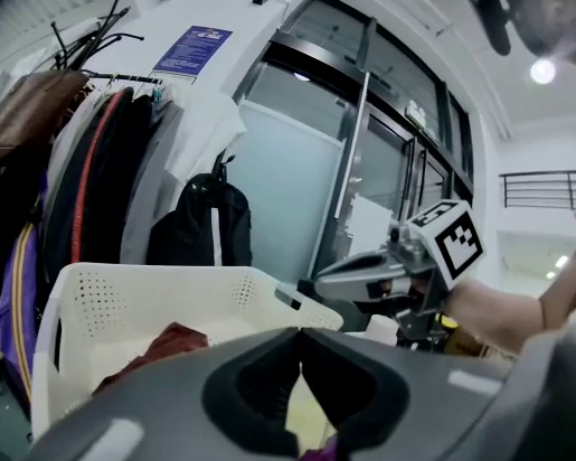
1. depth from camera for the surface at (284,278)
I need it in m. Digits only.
1.24
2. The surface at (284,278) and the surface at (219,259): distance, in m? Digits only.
0.79
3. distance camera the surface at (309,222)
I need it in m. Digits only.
1.28
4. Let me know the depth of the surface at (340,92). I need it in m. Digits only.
1.36
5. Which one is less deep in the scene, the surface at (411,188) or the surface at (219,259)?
surface at (219,259)
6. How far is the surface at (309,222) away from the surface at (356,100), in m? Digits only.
1.30
